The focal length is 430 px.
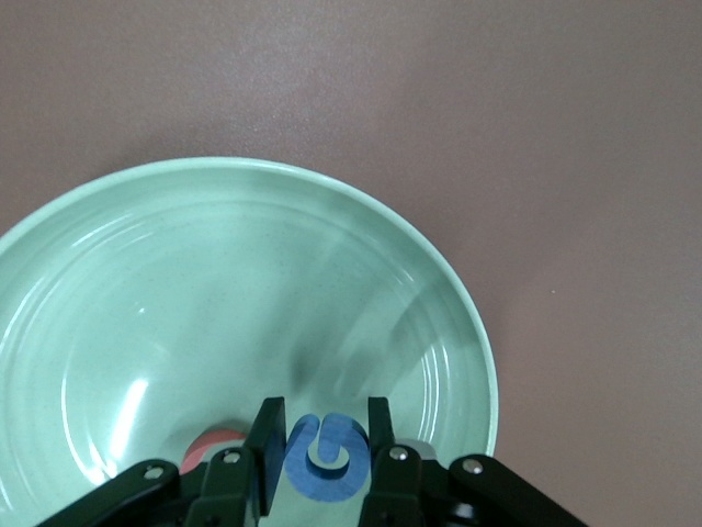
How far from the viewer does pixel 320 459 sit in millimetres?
145

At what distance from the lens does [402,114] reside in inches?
6.35

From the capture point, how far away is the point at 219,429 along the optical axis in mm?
171

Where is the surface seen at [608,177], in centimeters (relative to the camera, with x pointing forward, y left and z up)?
(17.8, -10.8, 3.7)

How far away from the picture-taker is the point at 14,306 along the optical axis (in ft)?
0.46

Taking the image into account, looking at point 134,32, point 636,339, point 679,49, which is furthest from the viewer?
point 636,339

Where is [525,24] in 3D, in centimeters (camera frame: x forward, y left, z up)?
(16.2, -6.6, 9.2)

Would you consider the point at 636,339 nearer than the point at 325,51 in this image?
No

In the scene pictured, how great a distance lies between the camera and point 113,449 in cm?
16.6

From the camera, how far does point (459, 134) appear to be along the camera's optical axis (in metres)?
0.17

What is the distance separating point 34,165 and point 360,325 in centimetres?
13.0

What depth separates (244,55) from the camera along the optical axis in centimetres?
15.0

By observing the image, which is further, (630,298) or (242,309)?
(630,298)

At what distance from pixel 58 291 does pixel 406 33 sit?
15.5 centimetres

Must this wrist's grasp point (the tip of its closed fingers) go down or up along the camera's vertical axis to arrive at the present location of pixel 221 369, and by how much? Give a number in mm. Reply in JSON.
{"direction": "up", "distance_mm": 19}

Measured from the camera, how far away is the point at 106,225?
14.1 cm

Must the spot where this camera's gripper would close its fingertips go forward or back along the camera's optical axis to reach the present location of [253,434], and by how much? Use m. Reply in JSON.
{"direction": "back", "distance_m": 0.033}

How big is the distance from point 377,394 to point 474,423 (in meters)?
0.04

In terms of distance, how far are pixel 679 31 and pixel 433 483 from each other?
0.20 m

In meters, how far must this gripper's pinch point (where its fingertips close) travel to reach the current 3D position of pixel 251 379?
0.03

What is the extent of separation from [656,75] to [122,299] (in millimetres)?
229

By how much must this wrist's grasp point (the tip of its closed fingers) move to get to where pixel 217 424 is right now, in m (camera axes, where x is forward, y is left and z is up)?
(0.006, 0.044, -0.004)

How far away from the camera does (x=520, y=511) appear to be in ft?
0.30

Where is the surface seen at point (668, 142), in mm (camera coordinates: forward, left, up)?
(179, -134, 52)

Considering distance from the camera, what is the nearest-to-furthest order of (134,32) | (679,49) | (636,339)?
(134,32) < (679,49) < (636,339)

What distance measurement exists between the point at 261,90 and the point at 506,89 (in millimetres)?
94

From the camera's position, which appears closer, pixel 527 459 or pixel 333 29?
pixel 333 29
